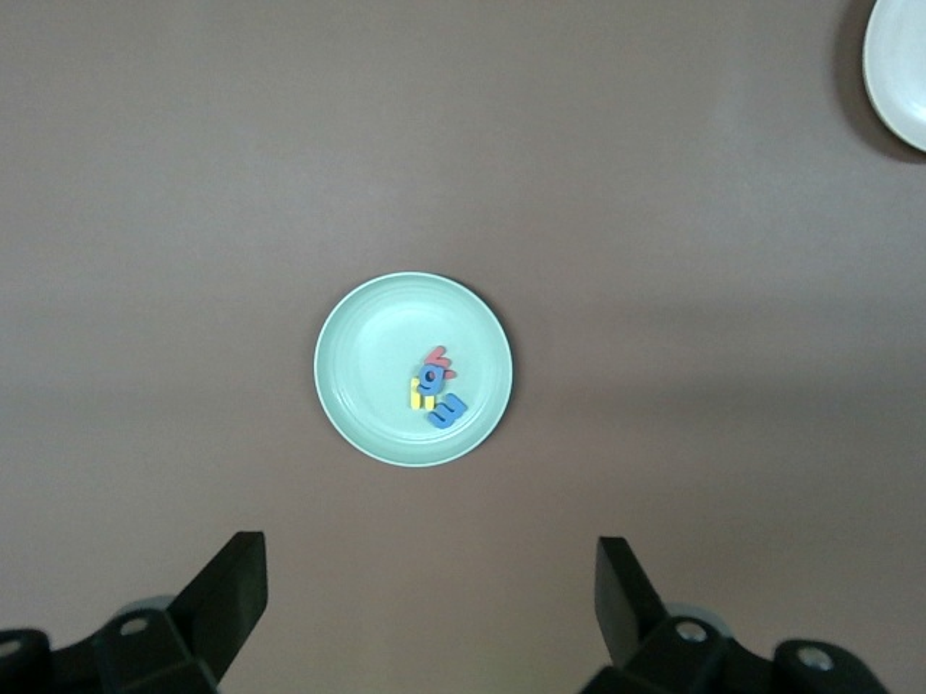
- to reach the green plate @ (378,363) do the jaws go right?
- No.
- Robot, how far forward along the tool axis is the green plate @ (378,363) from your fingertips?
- Along the tool axis, the green plate @ (378,363) sits beyond the tool tip by 423 millimetres.
